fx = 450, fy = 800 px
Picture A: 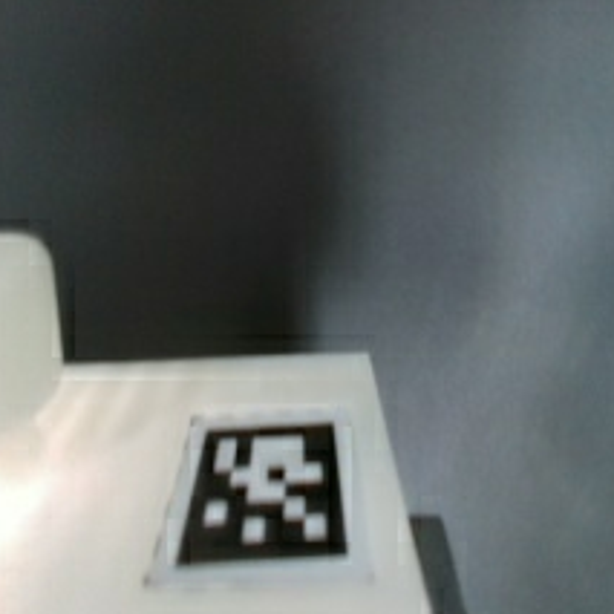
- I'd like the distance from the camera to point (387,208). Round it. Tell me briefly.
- It's roughly 10 cm from the lens.
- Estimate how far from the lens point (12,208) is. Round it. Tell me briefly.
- Estimated at 10 cm.
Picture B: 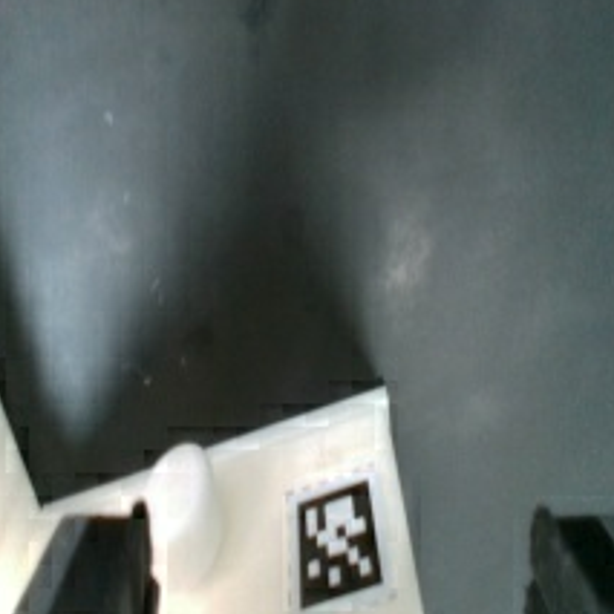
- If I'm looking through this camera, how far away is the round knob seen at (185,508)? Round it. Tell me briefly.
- Maybe 11 cm.
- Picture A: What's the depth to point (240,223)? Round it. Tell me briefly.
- Close to 10 cm.
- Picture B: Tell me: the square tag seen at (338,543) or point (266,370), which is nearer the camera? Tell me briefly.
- The square tag seen at (338,543) is nearer the lens.
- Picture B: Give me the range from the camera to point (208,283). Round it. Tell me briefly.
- It's about 13 cm away.
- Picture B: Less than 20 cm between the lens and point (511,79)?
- yes
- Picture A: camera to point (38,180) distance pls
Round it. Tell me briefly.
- Roughly 10 cm from the viewpoint.
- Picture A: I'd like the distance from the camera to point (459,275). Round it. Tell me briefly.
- Depth: 11 cm.
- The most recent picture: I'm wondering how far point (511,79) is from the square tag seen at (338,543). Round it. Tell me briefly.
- About 8 cm.
